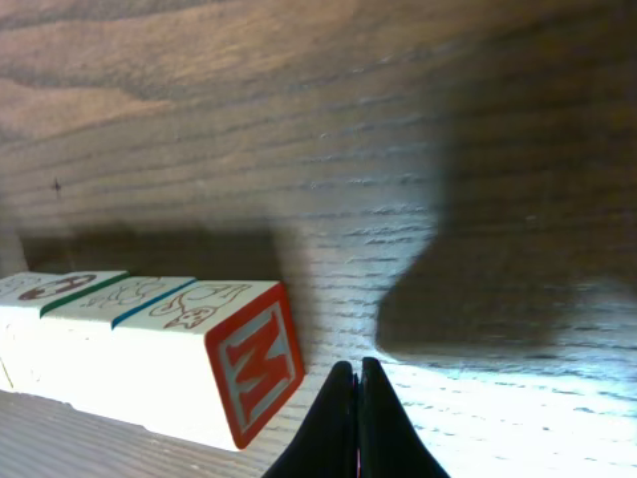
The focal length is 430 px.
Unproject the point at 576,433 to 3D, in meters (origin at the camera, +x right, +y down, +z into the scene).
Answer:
(0.054, 0.041, 0.086)

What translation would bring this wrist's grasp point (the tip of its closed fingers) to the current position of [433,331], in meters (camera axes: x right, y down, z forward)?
(0.019, -0.014, 0.000)

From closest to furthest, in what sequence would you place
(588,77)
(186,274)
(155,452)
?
1. (588,77)
2. (186,274)
3. (155,452)

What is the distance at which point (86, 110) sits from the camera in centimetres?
12.9

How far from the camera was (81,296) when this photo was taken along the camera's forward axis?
0.130 m

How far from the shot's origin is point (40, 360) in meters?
0.125

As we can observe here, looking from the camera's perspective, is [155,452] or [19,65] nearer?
[19,65]

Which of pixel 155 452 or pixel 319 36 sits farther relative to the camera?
pixel 155 452

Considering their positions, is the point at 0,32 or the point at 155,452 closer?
the point at 0,32

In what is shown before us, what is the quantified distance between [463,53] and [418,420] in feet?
0.273

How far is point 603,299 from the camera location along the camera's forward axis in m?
0.076

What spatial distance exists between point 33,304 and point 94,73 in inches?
2.60

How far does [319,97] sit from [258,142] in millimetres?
20

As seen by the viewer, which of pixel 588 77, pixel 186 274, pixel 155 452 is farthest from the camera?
pixel 155 452

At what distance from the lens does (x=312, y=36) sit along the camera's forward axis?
0.290ft

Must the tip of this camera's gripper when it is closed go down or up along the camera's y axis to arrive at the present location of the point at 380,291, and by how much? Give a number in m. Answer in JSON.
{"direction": "up", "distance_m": 0.022}

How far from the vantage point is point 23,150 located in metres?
0.151

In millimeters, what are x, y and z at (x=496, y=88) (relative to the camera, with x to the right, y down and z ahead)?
(32, -27, 74)

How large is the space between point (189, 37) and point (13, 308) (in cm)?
8.9

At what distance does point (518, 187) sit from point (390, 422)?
47 millimetres

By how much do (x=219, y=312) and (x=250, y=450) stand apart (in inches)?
2.60

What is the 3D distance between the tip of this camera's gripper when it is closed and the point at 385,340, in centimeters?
1.6

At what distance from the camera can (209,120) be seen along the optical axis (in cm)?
10.8

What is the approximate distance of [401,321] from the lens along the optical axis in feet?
0.323

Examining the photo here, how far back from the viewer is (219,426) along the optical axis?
9.5 cm

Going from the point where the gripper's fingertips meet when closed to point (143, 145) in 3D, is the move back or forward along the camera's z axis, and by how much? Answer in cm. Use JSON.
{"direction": "forward", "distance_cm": 2.7}

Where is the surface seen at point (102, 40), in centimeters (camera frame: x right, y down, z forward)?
(-5.7, -5.3, 11.8)
